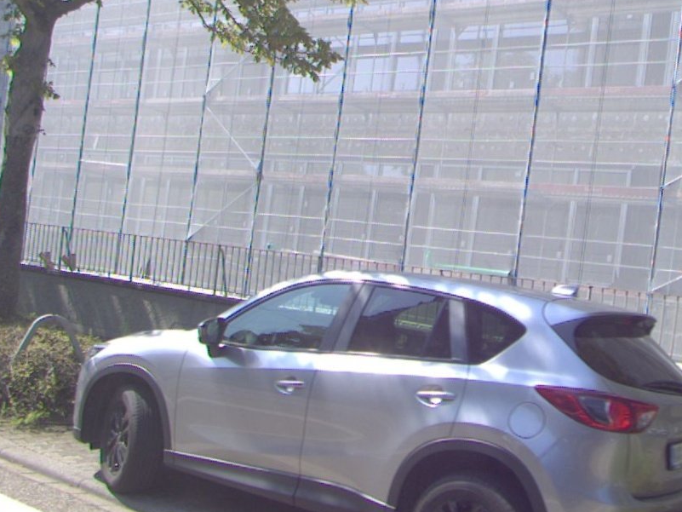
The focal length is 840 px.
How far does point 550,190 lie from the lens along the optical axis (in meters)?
17.6

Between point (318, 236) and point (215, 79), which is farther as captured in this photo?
point (215, 79)

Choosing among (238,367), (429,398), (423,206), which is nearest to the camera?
(429,398)

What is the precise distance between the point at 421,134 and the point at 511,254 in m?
4.17

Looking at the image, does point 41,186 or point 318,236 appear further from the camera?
point 41,186

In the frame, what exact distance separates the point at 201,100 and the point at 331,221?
20.7ft

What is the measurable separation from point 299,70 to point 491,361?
16.0 feet

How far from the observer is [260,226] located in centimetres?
2311

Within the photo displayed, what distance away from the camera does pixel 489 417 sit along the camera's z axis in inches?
163

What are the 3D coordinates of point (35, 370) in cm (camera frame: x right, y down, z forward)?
(-261, 97, 777)

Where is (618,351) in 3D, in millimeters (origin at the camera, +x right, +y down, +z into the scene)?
(1507, 499, 4384)

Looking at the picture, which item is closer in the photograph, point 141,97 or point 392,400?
point 392,400

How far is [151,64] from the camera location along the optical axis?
2686 centimetres

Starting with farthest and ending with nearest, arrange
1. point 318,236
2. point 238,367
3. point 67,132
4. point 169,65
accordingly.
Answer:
point 67,132
point 169,65
point 318,236
point 238,367

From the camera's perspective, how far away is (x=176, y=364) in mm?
5643

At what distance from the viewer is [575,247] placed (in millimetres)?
17015

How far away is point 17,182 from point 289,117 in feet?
53.5

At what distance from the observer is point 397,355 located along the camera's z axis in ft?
15.4

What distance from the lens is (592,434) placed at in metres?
3.87

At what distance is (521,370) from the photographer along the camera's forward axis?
4.17 m

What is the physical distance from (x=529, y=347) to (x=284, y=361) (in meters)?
1.51

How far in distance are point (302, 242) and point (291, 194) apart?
1.32 meters

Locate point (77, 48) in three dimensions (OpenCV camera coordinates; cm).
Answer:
(-845, -649, 2973)
